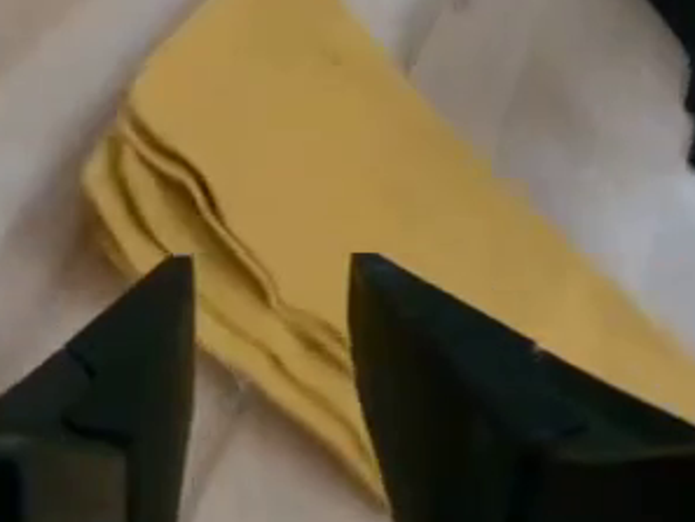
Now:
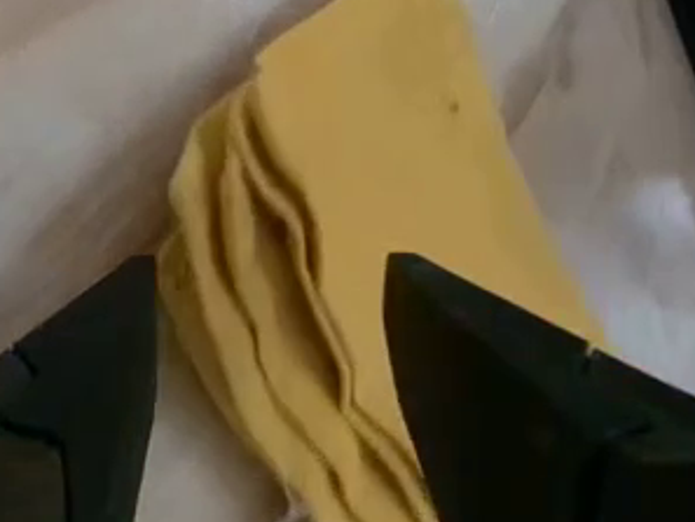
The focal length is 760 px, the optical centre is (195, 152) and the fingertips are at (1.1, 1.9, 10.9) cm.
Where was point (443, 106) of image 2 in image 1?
[325, 61]
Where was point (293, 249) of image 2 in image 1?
[195, 201]
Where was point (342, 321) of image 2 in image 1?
[256, 249]
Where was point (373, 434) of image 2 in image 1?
[303, 320]
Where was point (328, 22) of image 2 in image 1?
[202, 22]
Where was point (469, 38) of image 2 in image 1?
[340, 3]
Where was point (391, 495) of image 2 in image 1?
[329, 364]
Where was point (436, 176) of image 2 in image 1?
[329, 119]
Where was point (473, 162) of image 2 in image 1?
[367, 98]
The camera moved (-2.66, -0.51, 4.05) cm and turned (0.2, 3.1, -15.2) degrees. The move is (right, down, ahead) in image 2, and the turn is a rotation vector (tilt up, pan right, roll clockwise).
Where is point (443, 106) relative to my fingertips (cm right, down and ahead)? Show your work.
In image 1: (325, 61)
Lens distortion: small
Without the rotation = (325, 61) rotated by (-0.2, -3.1, 15.2) degrees = (302, 96)
Disparity in x = 302 - 443 = -141 px
Pixels from centre = 302 - 195 = 107 px
Depth = (focal length × move right - pixels from centre × move ahead) / disparity = (760 × (-2.66) - 107 × 4.05) / (-141) = (-2021.6 - 433.35) / (-141) = -2454.95 / (-141) = 17.4 cm
Right of the camera = (x - centre x) × depth / focal length = (443 - 195) × 17.4 / 760 = 5.7 cm
Down from the camera = (y - centre y) × depth / focal length = (106 - 152) × 17.4 / 760 = -1.1 cm
Offset = (right, down, depth) - fingertips = (5.7, -1.1, 17.4) - (1.1, 1.9, 10.9) = (4.6, -3.0, 6.5) cm
Would the fingertips close on that exact spot? no
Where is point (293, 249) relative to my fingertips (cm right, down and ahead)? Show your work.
In image 1: (195, 201)
Lens distortion: small
Without the rotation = (195, 201) rotated by (-0.2, -3.1, 15.2) degrees = (141, 197)
Disparity in x = 141 - 293 = -152 px
Pixels from centre = 141 - 195 = -54 px
Depth = (focal length × move right - pixels from centre × move ahead) / disparity = (760 × (-2.66) - (-54) × 4.05) / (-152) = (-2021.6 - (-218.7)) / (-152) = -1802.9 / (-152) = 11.9 cm
Right of the camera = (x - centre x) × depth / focal length = (293 - 195) × 11.9 / 760 = 1.5 cm
Down from the camera = (y - centre y) × depth / focal length = (249 - 152) × 11.9 / 760 = 1.5 cm
Offset = (right, down, depth) - fingertips = (1.5, 1.5, 11.9) - (1.1, 1.9, 10.9) = (0.4, -0.4, 1.0) cm
Would the fingertips close on that exact spot? maybe
